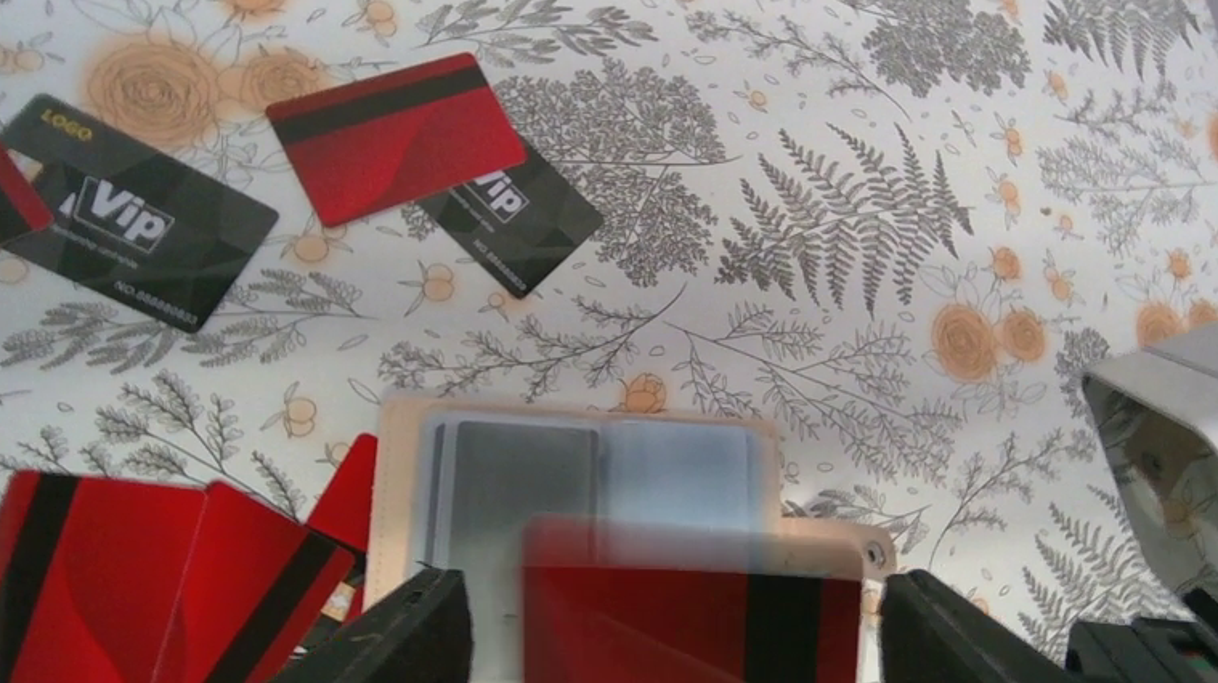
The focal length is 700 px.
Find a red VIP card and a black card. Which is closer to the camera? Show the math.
Red VIP card: at (395, 135), depth ≈ 27.6 cm
Black card: at (154, 234), depth ≈ 24.1 cm
Compare the depths: 24.1 < 27.6
Answer: black card
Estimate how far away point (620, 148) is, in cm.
30.9
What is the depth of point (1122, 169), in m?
0.422
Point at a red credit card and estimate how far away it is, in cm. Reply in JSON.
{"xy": [18, 214], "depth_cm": 22.9}
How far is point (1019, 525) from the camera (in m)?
0.338
